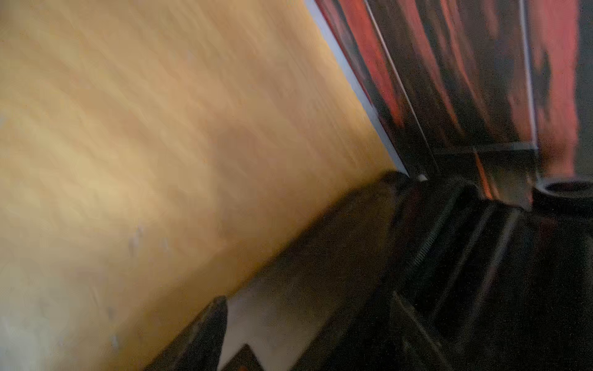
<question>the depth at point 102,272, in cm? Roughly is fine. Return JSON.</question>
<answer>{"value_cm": 14}</answer>
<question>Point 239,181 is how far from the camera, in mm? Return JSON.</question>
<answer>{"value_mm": 194}</answer>
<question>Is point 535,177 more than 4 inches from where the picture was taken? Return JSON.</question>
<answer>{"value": true}</answer>
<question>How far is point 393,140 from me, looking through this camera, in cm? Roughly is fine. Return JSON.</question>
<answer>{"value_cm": 35}</answer>
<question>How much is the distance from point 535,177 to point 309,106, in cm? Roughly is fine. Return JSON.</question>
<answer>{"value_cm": 29}</answer>
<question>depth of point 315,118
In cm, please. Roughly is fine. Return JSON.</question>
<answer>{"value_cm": 26}</answer>
